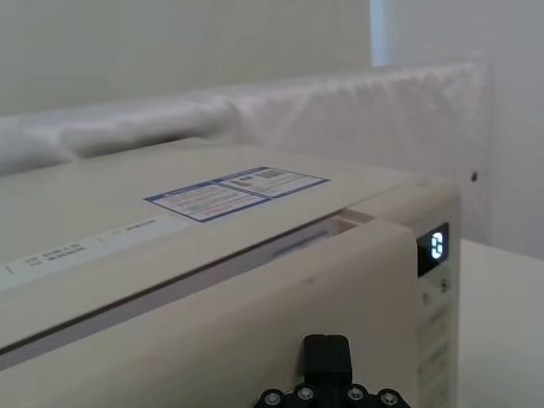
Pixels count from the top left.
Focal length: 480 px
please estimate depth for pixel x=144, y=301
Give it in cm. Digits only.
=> 17.7
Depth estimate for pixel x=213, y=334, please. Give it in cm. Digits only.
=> 16.1
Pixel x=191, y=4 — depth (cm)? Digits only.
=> 59.4
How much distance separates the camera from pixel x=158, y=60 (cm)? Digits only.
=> 57.5
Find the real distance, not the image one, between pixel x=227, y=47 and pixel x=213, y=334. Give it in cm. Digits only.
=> 55.0
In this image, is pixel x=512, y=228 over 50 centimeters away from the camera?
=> Yep.
